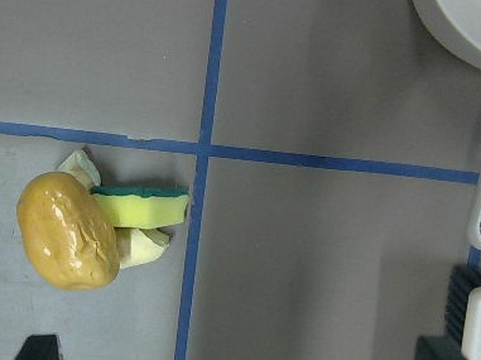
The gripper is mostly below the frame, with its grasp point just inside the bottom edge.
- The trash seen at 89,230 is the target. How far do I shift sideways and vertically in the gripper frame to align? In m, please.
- 0.091 meters left, then 0.029 meters down
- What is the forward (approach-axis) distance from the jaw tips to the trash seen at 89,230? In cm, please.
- approximately 25.3 centimeters
